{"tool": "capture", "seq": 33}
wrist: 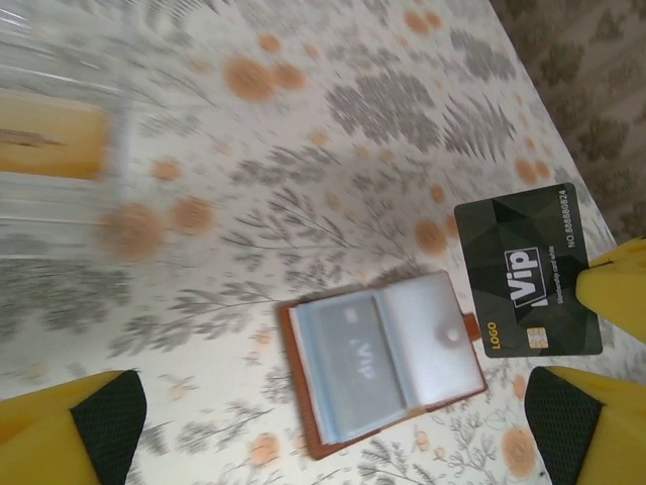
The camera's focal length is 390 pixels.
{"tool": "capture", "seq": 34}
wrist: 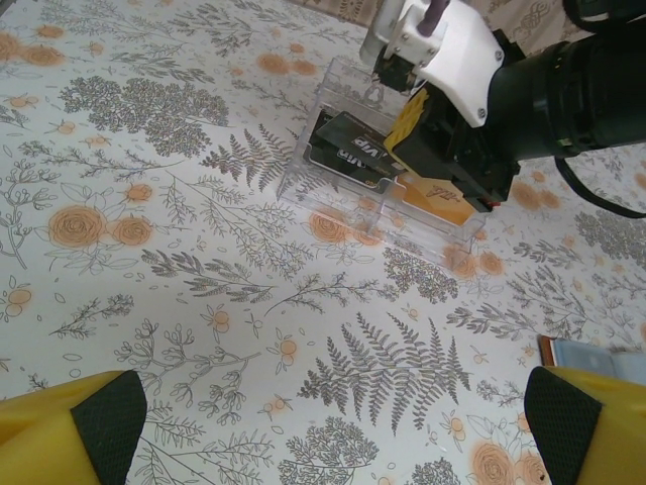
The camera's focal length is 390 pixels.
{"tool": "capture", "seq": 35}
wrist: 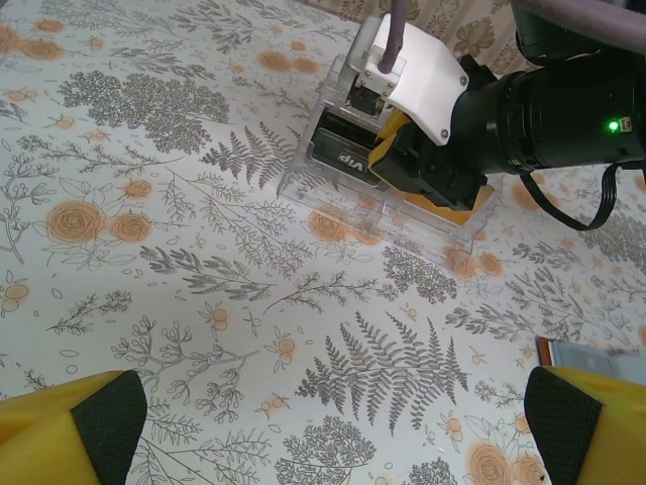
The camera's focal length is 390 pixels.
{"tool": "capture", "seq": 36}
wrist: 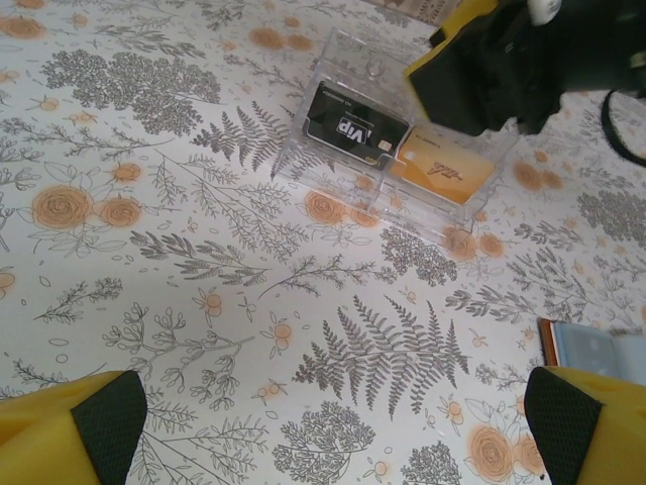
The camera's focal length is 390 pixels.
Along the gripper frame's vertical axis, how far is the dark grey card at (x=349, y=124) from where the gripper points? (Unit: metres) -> up by 0.012
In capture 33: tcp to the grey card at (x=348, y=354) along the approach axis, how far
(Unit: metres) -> 0.148
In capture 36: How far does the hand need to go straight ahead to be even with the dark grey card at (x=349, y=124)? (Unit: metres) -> 0.302
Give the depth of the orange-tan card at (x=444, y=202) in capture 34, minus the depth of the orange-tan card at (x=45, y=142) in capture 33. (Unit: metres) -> 0.194
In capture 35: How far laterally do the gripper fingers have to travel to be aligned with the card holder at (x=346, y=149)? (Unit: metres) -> right by 0.016
